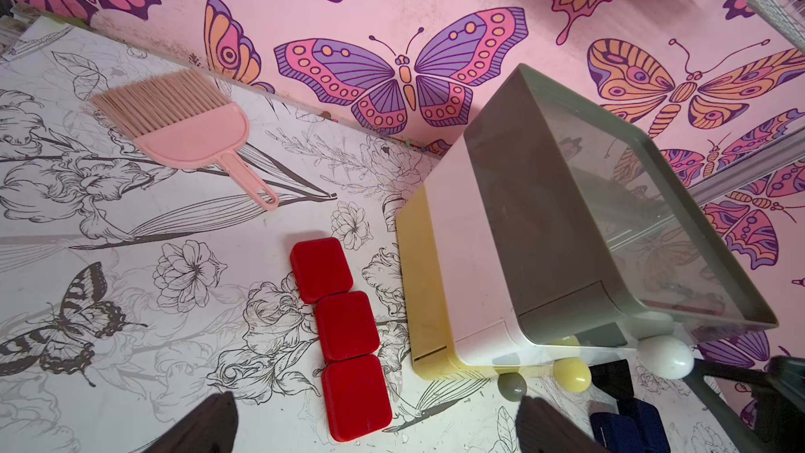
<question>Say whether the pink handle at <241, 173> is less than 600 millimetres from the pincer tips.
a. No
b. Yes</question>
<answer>b.</answer>
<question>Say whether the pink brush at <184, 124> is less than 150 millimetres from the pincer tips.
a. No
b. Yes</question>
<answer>a.</answer>
